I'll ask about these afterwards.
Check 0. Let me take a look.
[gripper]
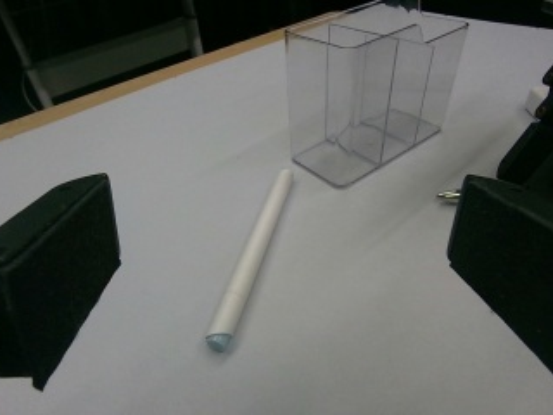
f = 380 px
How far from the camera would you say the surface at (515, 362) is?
17.8 cm.
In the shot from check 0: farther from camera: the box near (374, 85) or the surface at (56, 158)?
The surface at (56, 158).
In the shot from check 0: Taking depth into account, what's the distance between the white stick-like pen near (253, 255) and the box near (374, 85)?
13.1 cm.
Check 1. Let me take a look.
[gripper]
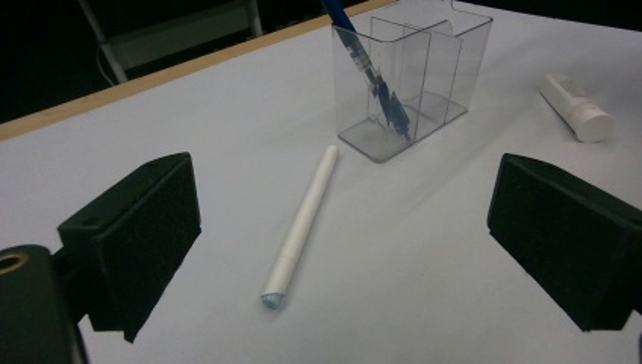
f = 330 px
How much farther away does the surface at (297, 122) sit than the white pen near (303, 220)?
11.2 cm.
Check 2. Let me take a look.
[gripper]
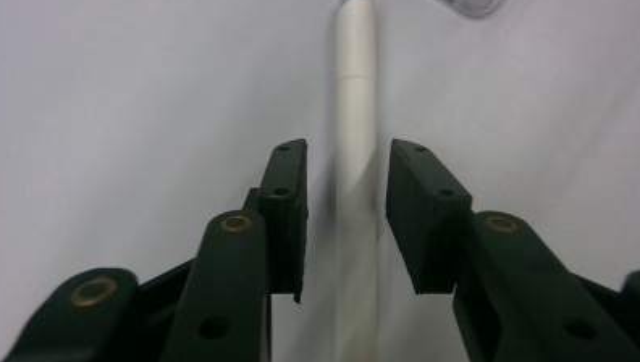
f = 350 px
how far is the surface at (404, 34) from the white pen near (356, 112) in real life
4.0 cm.
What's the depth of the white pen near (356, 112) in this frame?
10.1 cm.
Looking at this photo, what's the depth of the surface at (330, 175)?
12.1 cm.
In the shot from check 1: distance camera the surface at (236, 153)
30.9 cm.
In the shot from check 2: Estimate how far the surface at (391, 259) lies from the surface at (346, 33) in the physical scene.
7.4 cm.
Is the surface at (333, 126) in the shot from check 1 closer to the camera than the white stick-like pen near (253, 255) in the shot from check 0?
No.
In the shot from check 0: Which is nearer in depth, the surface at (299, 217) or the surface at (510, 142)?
The surface at (299, 217).
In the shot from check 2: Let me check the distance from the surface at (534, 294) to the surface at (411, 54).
9.0 cm.
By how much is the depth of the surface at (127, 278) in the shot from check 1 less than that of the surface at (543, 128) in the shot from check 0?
17.0 cm.
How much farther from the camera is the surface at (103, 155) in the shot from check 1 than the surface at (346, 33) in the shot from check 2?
21.8 cm.
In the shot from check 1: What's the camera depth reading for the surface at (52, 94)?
160.0 cm.
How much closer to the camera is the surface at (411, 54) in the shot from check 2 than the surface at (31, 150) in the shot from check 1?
22.3 cm.
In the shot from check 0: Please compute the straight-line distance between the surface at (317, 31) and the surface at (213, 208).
14.6 cm.
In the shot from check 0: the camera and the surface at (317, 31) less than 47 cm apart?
Yes.
